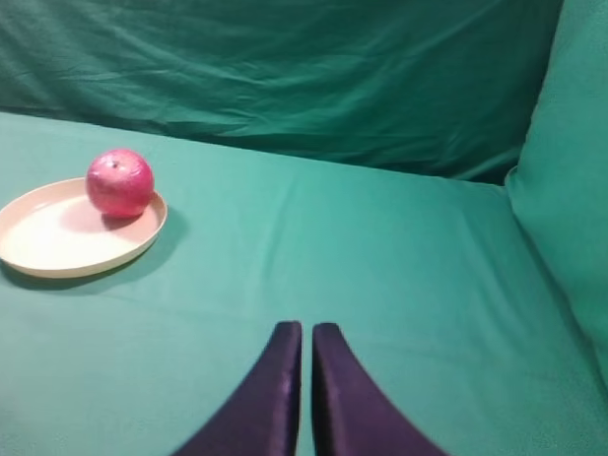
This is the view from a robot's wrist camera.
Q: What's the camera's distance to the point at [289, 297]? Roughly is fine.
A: 18 inches
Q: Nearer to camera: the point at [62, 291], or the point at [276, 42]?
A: The point at [62, 291]
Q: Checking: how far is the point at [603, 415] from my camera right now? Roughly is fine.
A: 15 inches
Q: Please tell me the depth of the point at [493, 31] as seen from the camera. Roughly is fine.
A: 23 inches
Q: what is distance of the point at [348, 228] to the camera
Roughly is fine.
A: 22 inches
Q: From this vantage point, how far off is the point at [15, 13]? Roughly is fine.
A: 26 inches
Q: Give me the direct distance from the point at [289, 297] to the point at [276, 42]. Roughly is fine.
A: 14 inches
